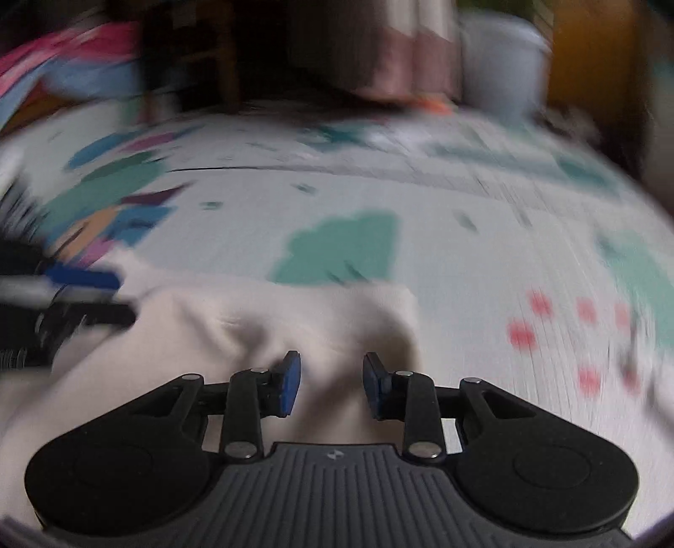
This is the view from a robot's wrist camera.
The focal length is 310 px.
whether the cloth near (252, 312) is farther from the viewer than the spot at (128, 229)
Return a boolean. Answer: false
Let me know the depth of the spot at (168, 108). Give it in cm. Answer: Depth: 97.4 cm.
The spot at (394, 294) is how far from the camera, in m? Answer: 0.171 m or so.
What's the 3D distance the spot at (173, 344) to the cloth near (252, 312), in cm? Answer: Roughly 5.3 cm.
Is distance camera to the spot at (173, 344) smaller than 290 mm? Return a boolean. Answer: true
